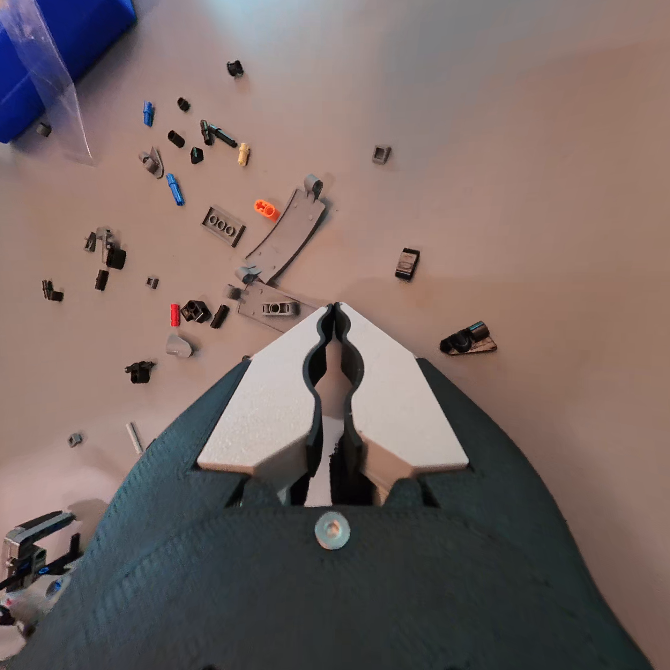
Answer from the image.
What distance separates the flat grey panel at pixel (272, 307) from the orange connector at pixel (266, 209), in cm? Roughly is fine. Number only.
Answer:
6
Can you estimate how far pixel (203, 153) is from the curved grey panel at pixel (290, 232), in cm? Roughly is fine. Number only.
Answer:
10
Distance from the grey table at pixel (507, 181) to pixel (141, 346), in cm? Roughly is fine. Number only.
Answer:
25
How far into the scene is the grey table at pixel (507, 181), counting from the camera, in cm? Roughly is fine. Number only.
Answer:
13
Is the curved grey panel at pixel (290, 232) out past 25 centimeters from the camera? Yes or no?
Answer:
no
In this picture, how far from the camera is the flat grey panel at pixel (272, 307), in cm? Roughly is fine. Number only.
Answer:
17
